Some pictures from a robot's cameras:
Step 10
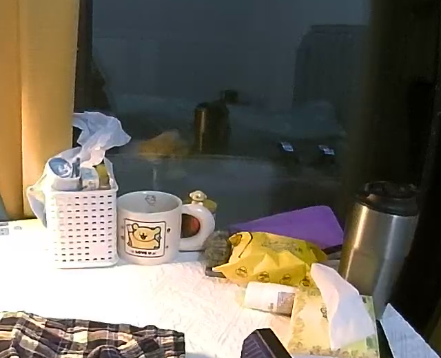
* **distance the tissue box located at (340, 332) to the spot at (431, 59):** 81 cm.
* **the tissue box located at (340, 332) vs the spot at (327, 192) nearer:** The tissue box located at (340, 332).
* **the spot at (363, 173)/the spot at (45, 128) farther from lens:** The spot at (363, 173).
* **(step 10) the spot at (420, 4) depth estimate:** 91 cm.
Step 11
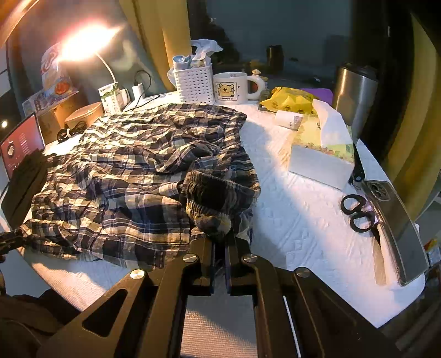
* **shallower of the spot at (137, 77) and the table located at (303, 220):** The table located at (303, 220).
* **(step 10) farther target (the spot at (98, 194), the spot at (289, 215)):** The spot at (289, 215).
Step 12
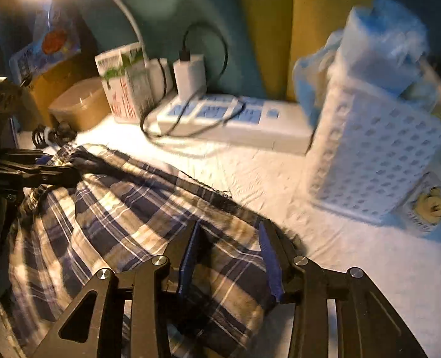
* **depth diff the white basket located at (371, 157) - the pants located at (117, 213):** -4 cm.
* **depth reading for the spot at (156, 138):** 24 cm.
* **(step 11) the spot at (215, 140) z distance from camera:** 26 cm.
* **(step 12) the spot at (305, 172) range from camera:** 18 cm.
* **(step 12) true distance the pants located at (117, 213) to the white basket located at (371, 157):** 21 cm.
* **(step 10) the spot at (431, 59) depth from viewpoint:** 91 cm.
